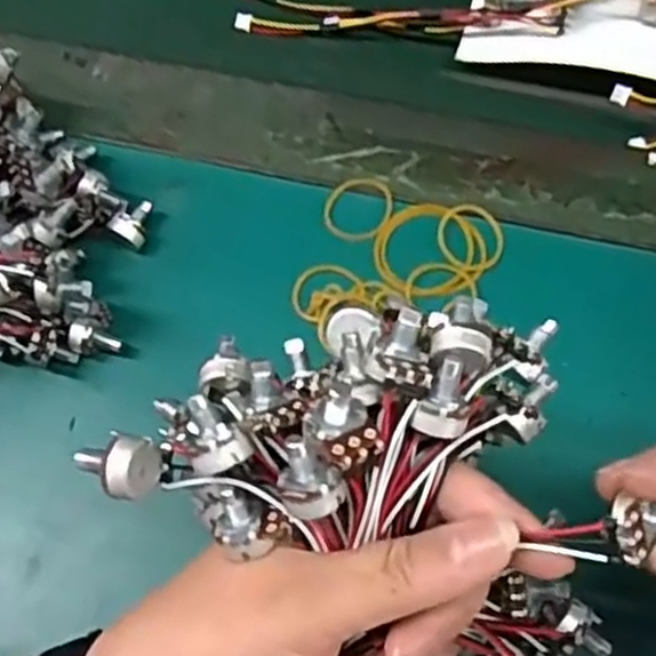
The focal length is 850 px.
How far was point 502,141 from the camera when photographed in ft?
1.288

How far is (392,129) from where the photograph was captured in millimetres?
397

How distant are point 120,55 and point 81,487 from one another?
202 millimetres

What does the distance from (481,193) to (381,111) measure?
0.063 meters

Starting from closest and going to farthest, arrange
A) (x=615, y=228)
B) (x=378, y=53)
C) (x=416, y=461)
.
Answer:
(x=416, y=461), (x=615, y=228), (x=378, y=53)

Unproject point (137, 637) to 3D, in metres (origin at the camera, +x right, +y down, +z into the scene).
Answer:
(-0.052, 0.085, 0.231)

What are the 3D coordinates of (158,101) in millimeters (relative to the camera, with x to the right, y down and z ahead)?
(-77, -103, 407)

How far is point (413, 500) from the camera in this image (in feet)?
0.770

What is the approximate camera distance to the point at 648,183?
1.243 feet

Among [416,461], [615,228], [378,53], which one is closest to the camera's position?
[416,461]

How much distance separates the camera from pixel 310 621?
21.5cm

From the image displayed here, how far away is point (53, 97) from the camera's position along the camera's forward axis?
41.2 centimetres

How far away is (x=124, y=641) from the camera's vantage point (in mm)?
234

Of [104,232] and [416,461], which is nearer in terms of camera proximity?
[416,461]

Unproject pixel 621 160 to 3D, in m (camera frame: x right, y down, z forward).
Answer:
(0.132, -0.075, 0.385)

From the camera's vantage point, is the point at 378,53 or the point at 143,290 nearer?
the point at 143,290

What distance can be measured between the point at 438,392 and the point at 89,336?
0.604 feet

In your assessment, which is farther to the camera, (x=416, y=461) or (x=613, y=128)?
(x=613, y=128)

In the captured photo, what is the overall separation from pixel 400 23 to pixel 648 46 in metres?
0.113

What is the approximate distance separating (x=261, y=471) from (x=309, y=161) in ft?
0.644

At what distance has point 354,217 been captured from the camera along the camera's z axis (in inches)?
15.01

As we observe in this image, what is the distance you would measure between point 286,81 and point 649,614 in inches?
11.09

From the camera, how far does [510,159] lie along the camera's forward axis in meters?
0.388
